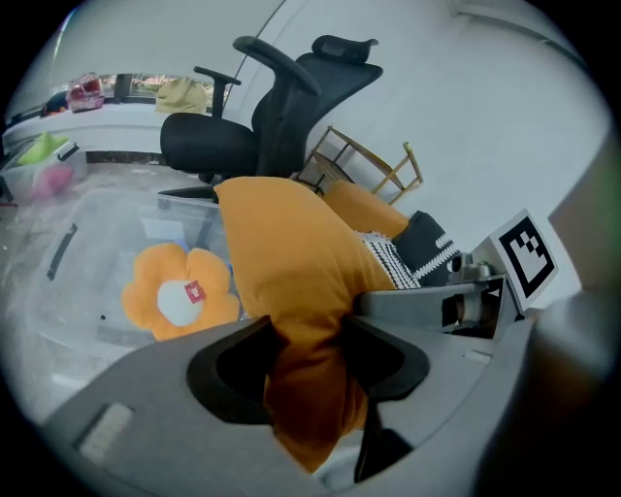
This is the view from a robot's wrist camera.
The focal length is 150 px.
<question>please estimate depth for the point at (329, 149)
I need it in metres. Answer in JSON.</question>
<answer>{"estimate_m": 1.073}</answer>
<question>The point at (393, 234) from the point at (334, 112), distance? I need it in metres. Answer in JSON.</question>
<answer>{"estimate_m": 1.201}</answer>
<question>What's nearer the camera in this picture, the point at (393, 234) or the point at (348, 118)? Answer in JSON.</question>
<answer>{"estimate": "point at (393, 234)"}</answer>
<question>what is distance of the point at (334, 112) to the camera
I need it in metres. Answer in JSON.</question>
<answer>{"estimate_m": 1.012}</answer>
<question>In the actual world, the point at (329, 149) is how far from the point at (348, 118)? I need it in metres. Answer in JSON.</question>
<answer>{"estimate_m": 0.306}</answer>
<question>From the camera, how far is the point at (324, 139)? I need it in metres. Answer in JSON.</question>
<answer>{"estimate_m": 1.091}</answer>
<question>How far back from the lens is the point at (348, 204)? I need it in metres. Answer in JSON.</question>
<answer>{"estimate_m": 0.435}</answer>
